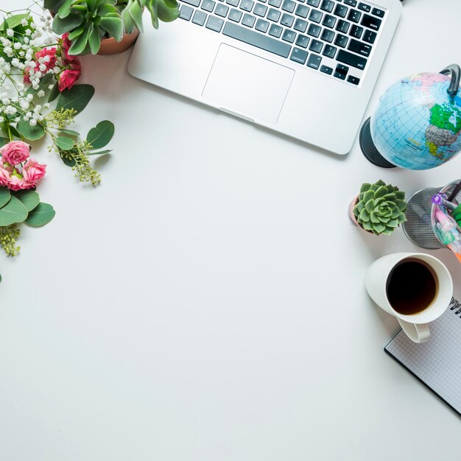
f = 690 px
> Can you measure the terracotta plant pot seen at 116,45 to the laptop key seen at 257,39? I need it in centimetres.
18.1 cm
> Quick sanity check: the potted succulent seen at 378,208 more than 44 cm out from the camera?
Yes
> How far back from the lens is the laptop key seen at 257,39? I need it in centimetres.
89.7 cm
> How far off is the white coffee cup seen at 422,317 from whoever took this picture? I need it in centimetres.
84.9 cm
